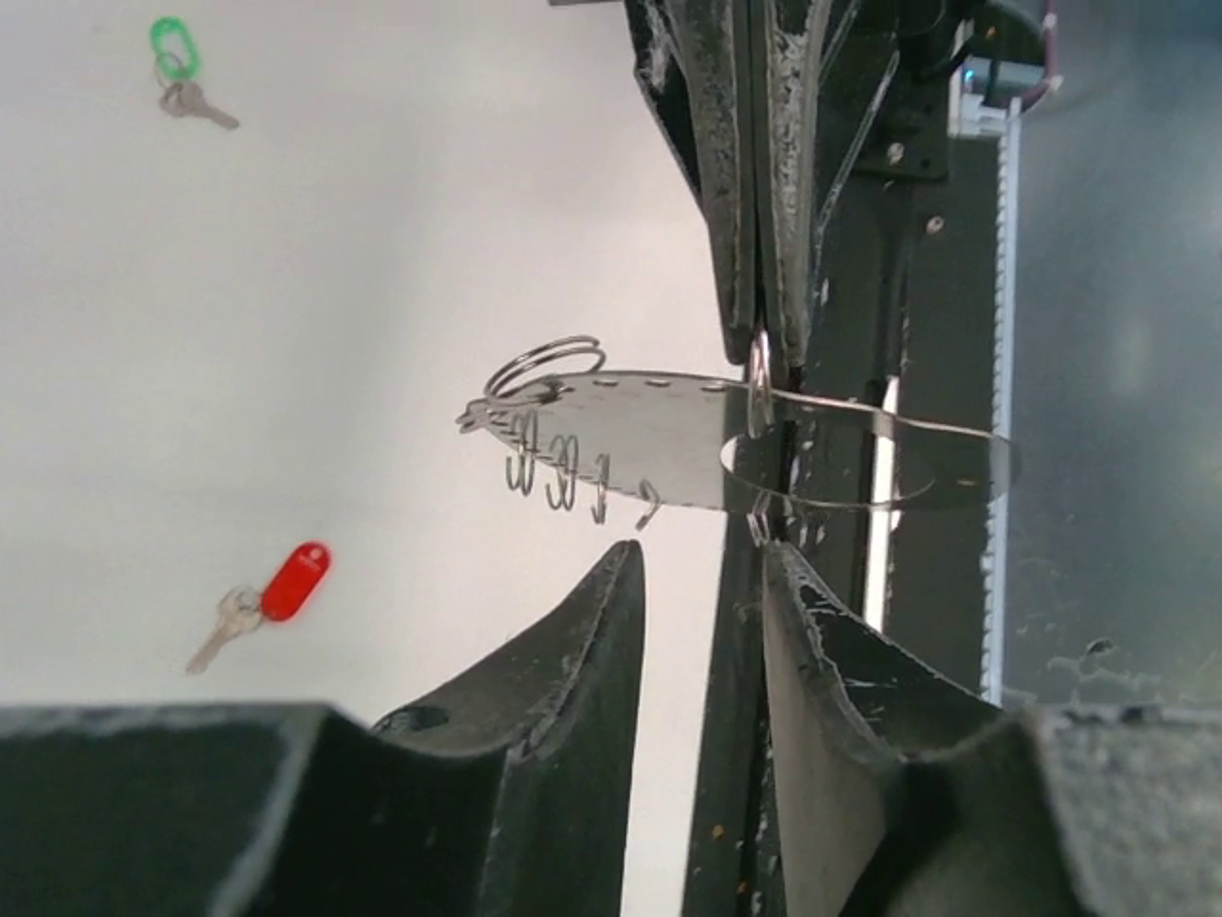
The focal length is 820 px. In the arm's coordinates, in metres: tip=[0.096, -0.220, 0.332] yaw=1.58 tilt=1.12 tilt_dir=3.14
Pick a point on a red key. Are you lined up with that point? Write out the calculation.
Red key: pixel (304, 568)
Going straight down, the gripper lands at: (687, 631)
Offset right in the picture ≈ -0.217 m
Offset up in the picture ≈ 0.034 m
Picture right, in the arm's axes = (cos(yaw), sin(yaw)) = (cos(1.58), sin(1.58)) = (-0.009, 1.000)
Picture up, in the arm's axes = (-sin(yaw), cos(yaw)) = (-1.000, -0.009)
Move = offset right * picture right + offset up * picture up = -0.217 * (-0.009, 1.000) + 0.034 * (-1.000, -0.009) = (-0.032, -0.217) m
Goal = tip + move = (0.096, -0.220) + (-0.032, -0.217) = (0.064, -0.437) m
Distance to move = sqrt((-0.032)^2 + (-0.217)^2) = 0.219 m
Lined up (within 0.02 m)? 0.219 >= 0.02, so no
